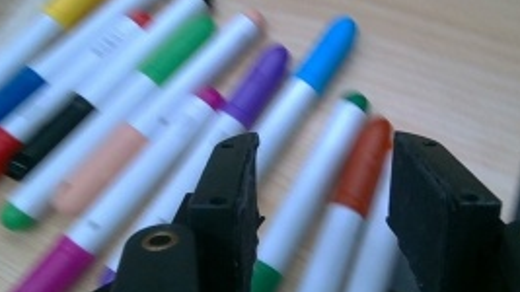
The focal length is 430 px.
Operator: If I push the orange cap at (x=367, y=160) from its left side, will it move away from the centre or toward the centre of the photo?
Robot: away from the centre
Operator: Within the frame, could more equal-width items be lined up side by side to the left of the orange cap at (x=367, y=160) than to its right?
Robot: yes
